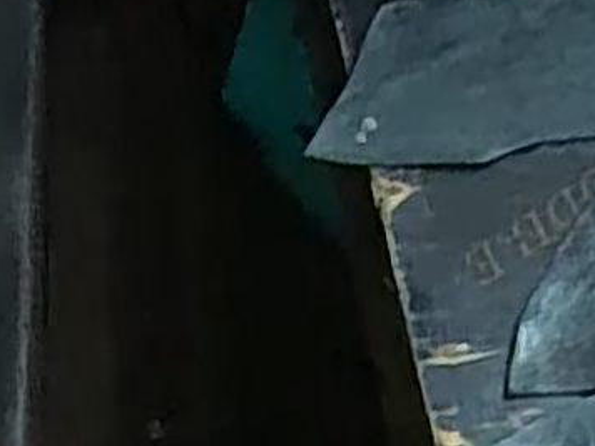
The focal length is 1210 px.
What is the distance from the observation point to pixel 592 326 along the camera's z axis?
377 mm

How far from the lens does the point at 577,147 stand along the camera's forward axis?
0.42 m

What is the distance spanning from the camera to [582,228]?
0.40m

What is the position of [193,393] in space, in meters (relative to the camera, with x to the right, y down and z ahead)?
(-0.048, 0.078, 0.555)

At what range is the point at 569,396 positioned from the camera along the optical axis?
36.5 cm

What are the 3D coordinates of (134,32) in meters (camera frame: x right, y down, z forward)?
(-0.097, -0.113, 0.728)

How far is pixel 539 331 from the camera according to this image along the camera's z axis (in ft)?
1.24

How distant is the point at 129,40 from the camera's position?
2.424 feet

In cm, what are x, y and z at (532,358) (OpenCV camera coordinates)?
(7.2, 4.2, 37.2)

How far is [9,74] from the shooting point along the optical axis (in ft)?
2.77

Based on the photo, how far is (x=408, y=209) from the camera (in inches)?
16.00

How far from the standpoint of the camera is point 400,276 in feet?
1.28
